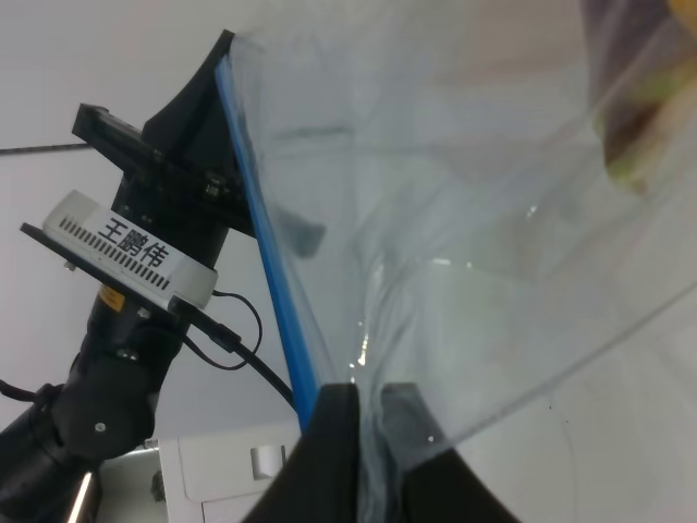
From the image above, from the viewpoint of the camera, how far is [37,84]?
727 millimetres

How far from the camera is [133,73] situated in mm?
722

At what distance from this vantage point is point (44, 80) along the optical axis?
28.55 inches

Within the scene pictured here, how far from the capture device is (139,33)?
70.1 cm

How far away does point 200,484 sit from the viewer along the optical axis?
1224 mm

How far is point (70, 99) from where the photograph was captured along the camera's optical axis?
733mm

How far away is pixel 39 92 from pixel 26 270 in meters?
0.209

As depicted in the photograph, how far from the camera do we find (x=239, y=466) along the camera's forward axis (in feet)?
4.057

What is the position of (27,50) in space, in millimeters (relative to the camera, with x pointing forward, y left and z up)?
(713, 344, 226)

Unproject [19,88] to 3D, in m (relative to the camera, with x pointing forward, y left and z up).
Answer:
(0.730, 0.361, 0.189)

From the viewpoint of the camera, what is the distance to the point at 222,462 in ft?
4.043

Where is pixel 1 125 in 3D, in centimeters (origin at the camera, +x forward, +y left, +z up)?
(74.8, 39.0, 15.3)

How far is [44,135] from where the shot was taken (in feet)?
2.462
